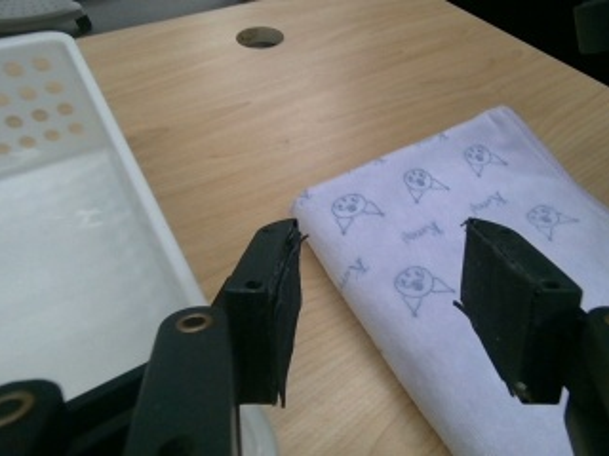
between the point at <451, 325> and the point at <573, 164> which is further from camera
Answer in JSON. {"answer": "point at <573, 164>"}
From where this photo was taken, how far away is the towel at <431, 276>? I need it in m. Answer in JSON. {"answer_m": 0.207}
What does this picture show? A black two-fingered gripper is held over a light wooden table with a folded white cloth printed with blue cartoon faces on the right and a white plastic basket on the left.
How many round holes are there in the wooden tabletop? There is one round hole in the tabletop.
